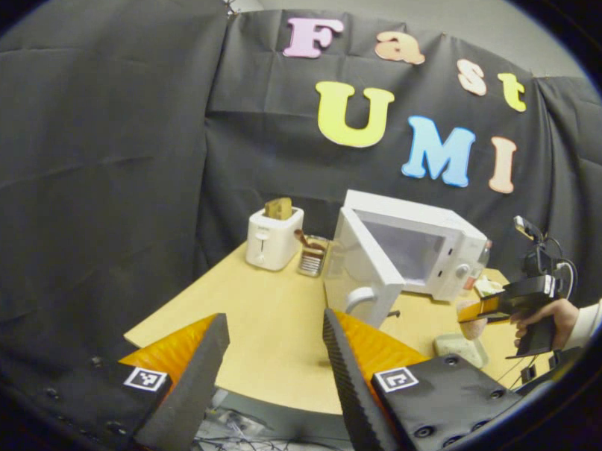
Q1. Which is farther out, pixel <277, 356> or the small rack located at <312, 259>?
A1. It's the small rack located at <312, 259>.

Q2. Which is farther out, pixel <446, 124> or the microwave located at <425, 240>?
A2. It's pixel <446, 124>.

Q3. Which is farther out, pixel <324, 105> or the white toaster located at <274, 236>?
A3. It's pixel <324, 105>.

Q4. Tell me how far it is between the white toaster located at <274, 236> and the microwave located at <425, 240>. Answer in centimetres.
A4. Around 47.5 centimetres.

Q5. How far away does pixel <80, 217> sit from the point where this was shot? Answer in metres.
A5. The depth is 0.456 metres.

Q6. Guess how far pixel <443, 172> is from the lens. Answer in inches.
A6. 37.5 inches.

